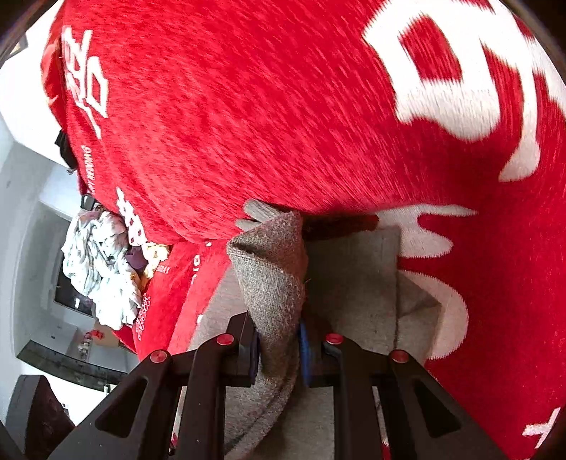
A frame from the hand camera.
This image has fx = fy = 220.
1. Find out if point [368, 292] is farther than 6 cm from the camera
Yes.
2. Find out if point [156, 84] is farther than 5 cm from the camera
Yes.
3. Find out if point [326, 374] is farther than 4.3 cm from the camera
Yes.
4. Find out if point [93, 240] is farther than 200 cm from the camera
No.
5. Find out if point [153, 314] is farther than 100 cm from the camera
No.
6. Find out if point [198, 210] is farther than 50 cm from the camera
No.
